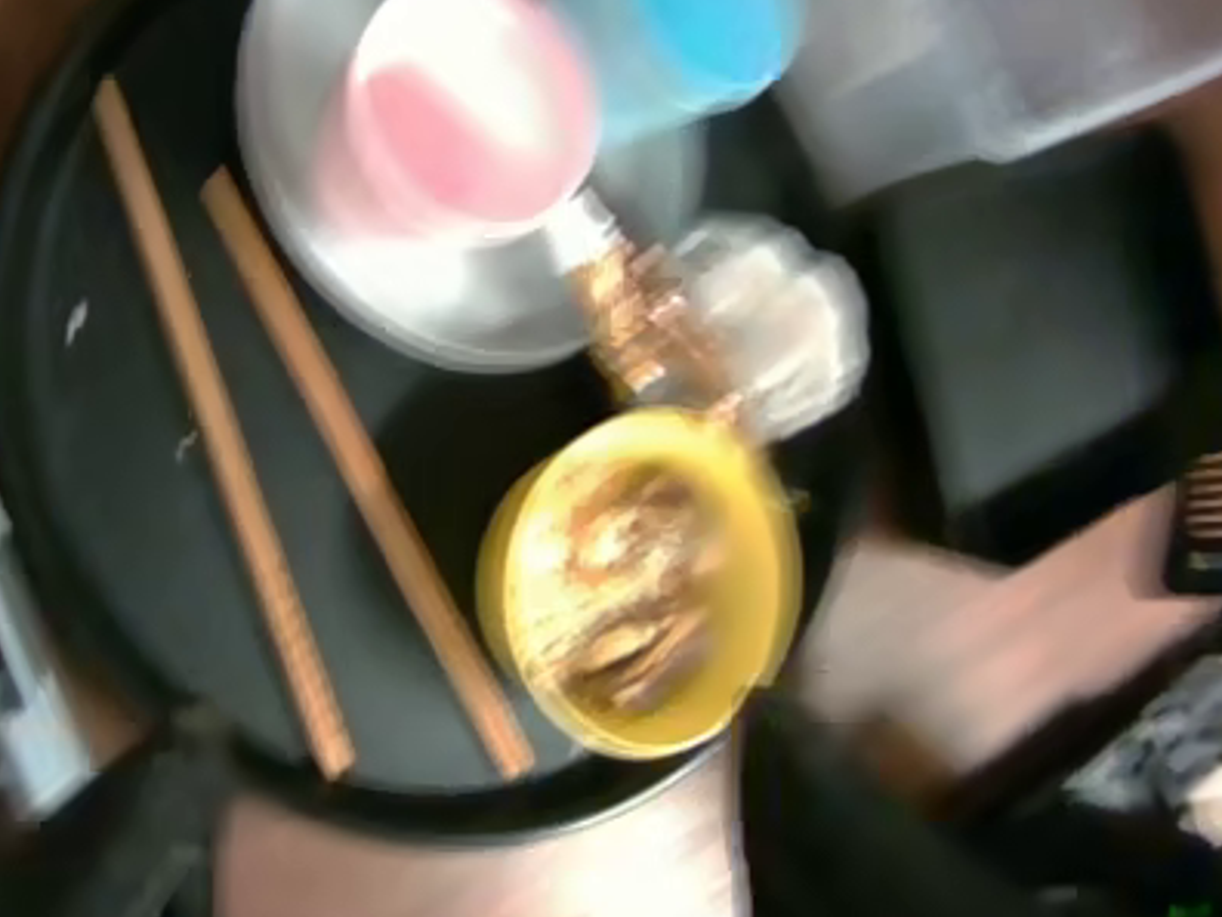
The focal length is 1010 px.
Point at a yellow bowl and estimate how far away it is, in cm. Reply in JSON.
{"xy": [674, 439], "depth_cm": 37.3}
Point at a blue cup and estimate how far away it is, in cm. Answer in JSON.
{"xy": [680, 1], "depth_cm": 33.4}
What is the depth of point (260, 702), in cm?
33.5
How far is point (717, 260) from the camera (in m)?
0.398
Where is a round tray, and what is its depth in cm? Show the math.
Pixel: (91, 433)
Opposite edges: (99, 20), (434, 834)
Span in pixels = √((434 − 99)² + (834 − 20)²) = 880 px
Real span ≈ 29.0 cm
Depth = focal length × real span ÷ span in pixels = 1010 × 29.0 ÷ 880 = 33.3 cm
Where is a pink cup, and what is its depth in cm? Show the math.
Pixel: (461, 140)
Opposite edges: (350, 71), (591, 157)
Span in pixels = √((591 − 350)² + (157 − 71)²) = 256 px
Real span ≈ 7.8 cm
Depth = focal length × real span ÷ span in pixels = 1010 × 7.8 ÷ 256 = 30.8 cm
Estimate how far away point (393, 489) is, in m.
0.363
